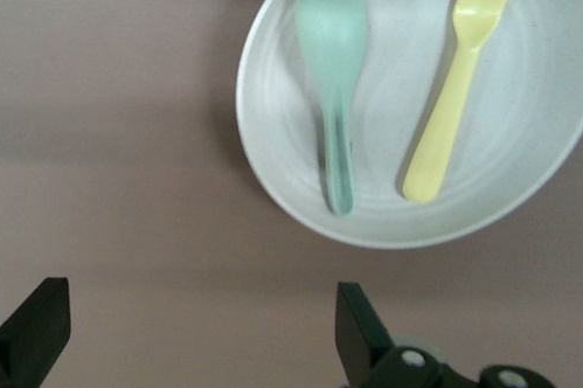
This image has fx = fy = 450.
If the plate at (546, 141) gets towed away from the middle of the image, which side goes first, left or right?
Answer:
Right
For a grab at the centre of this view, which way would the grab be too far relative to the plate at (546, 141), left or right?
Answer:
Left
